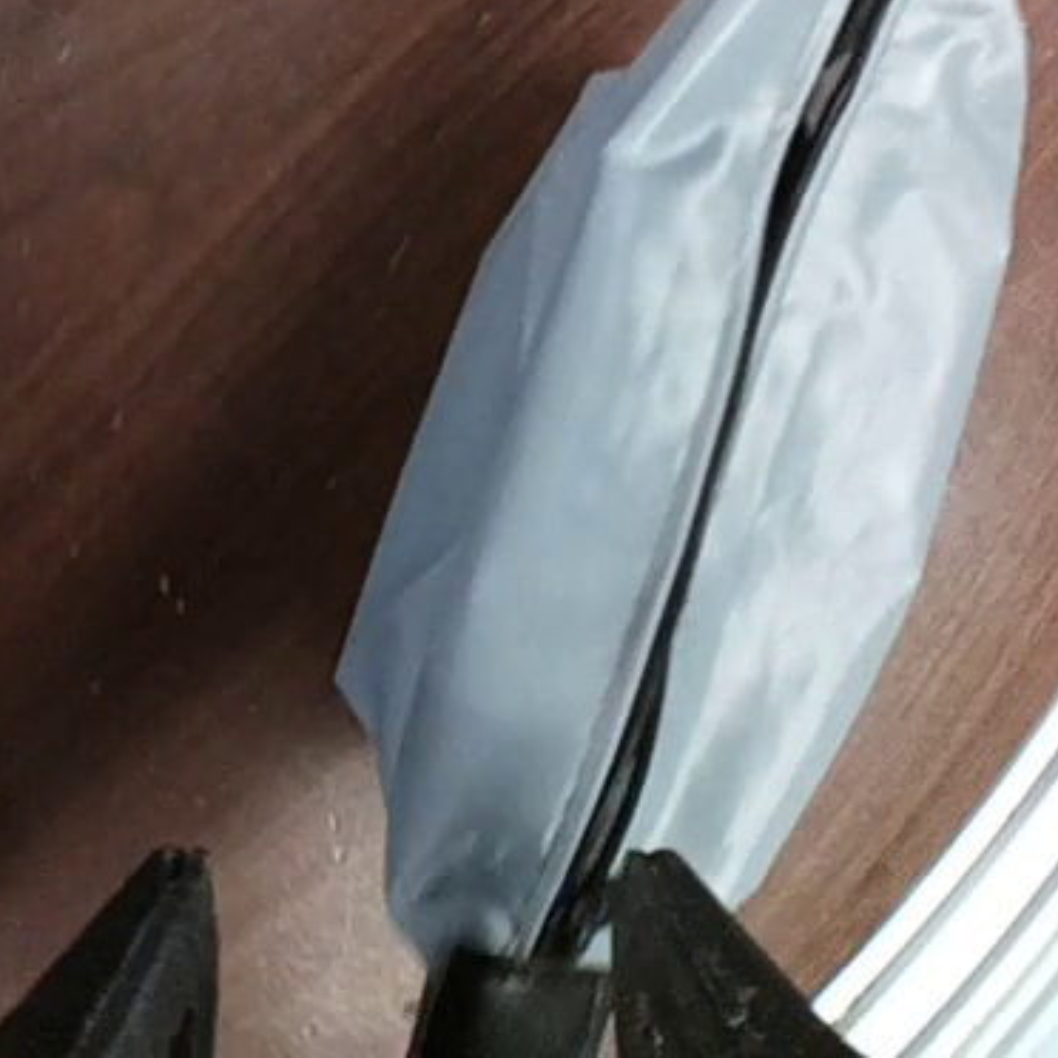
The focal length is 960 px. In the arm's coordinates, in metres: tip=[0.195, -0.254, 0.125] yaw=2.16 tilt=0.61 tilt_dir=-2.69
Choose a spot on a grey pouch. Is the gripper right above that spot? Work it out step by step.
Grey pouch: at (649, 558)
Where the gripper would land: (396, 831)
Gap right in the image ≈ 0.033 m
Gap up in the image ≈ 0.037 m
Image right, in the arm's axes = (cos(yaw), sin(yaw)) = (cos(2.16), sin(2.16)) = (-0.556, 0.831)
Image up, in the arm's axes = (-sin(yaw), cos(yaw)) = (-0.831, -0.556)
Move = gap right × image right + gap up × image up = 0.033 × (-0.556, 0.831) + 0.037 × (-0.831, -0.556) = (-0.049, 0.007) m
Target = tip + move = (0.195, -0.254) + (-0.049, 0.007) = (0.146, -0.247) m
Distance to move = √((-0.049)² + 0.007²) = 0.049 m
Lined up (within 0.02 m)? 0.049 ≥ 0.02, so no
